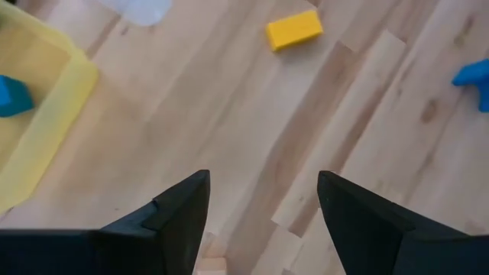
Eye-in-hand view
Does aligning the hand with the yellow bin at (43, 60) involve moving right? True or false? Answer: False
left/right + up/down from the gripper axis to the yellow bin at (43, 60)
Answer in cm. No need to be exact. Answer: left 23; up 5
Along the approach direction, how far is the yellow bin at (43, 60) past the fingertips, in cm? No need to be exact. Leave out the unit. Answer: 18
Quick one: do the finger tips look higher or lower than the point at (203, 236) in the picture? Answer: Higher
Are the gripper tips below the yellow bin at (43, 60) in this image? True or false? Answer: True
